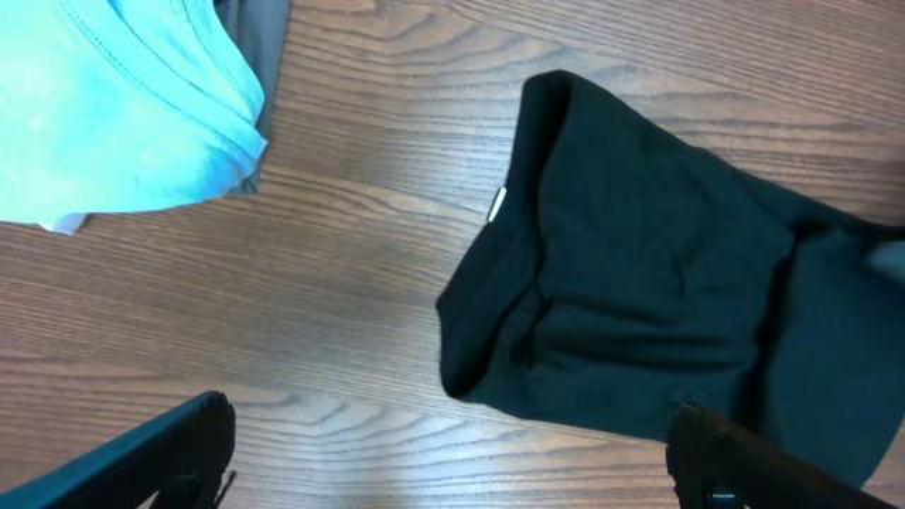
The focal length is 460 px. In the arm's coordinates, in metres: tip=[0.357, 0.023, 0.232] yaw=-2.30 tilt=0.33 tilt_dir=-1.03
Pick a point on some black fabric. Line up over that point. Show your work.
Black fabric: at (665, 284)
Going straight down, the gripper lands at: (418, 256)
Error right in the image ≈ 0.180 m
Error up in the image ≈ -0.020 m
Image right, in the arm's axes = (cos(yaw), sin(yaw)) = (cos(-2.30), sin(-2.30)) = (-0.666, -0.746)
Image up, in the arm's axes = (-sin(yaw), cos(yaw)) = (0.746, -0.666)
Move = error right × image right + error up × image up = 0.180 × (-0.666, -0.746) + (-0.020) × (0.746, -0.666) = (-0.135, -0.121) m
New position = tip + move = (0.357, 0.023) + (-0.135, -0.121) = (0.222, -0.098) m
Length of the move = √((-0.135)² + (-0.121)²) = 0.181 m
Lined up to begin with (within 0.02 m)? 0.181 ≥ 0.02, so no
